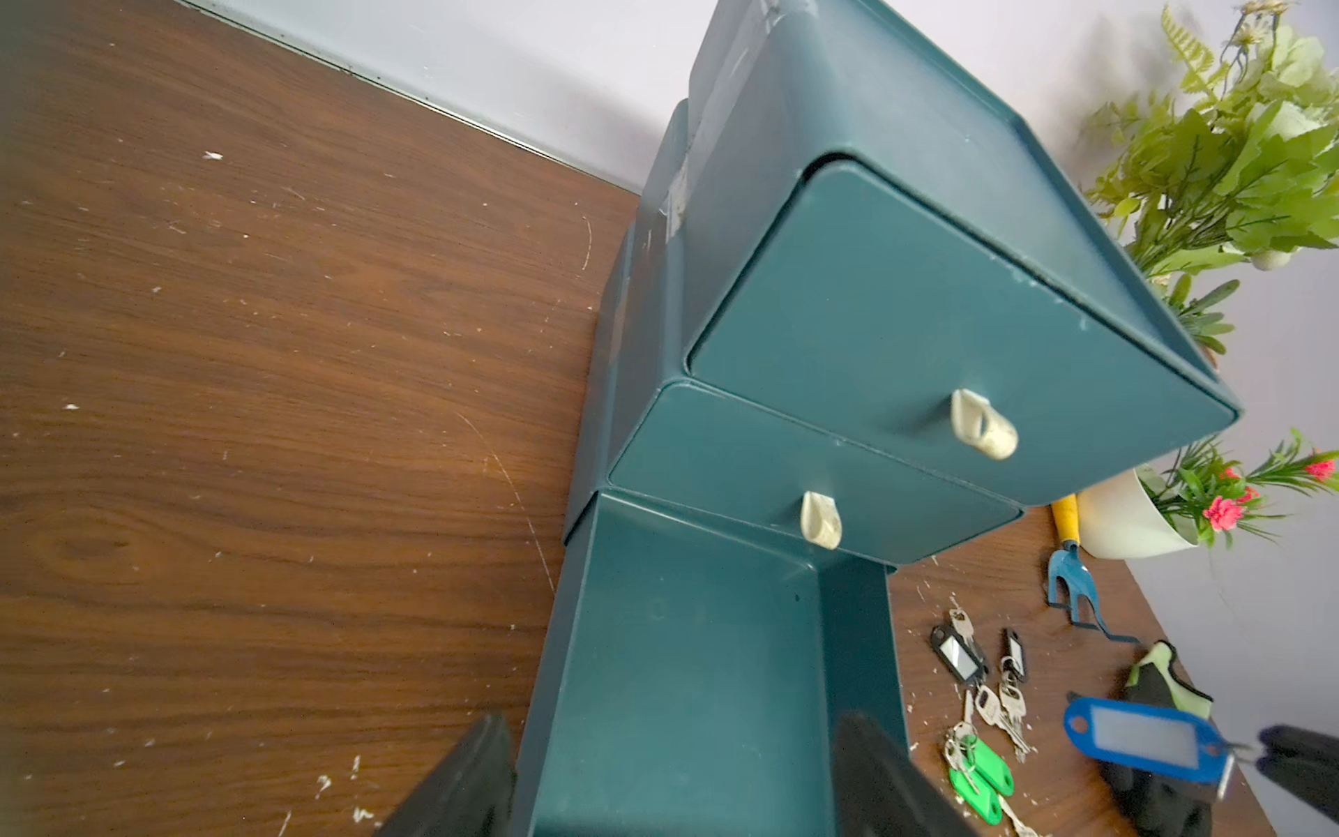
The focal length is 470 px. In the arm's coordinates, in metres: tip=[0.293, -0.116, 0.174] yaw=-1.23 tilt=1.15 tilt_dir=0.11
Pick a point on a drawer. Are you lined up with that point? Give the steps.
Drawer: pixel (722, 457)
Where the gripper would land if lowered vertically: (559, 758)
Offset right in the picture ≈ 0.042 m
Offset up in the picture ≈ 0.095 m
Picture right, in the arm's axes = (cos(yaw), sin(yaw)) = (cos(-1.23), sin(-1.23)) = (0.334, -0.942)
Picture up, in the arm's axes = (-sin(yaw), cos(yaw)) = (0.942, 0.334)
Move = offset right × picture right + offset up × picture up = 0.042 × (0.334, -0.942) + 0.095 × (0.942, 0.334) = (0.104, -0.008) m
Target = tip + move = (0.293, -0.116) + (0.104, -0.008) = (0.397, -0.124) m
Length of the move = √(0.104² + (-0.008)²) = 0.104 m
Lined up (within 0.02 m)? 0.104 ≥ 0.02, so no
